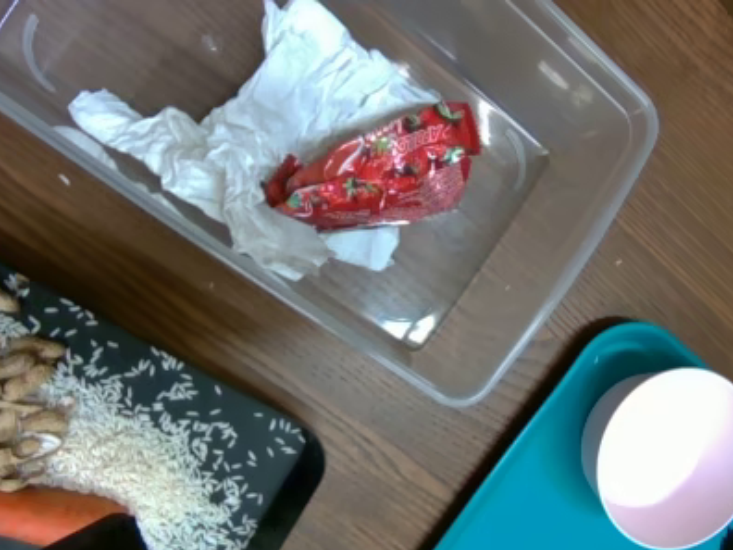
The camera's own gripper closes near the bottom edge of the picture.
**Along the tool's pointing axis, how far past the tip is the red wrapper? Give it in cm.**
24.2

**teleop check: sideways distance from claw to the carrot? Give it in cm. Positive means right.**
-21.6

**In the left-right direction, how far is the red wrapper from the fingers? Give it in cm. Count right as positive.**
-2.4

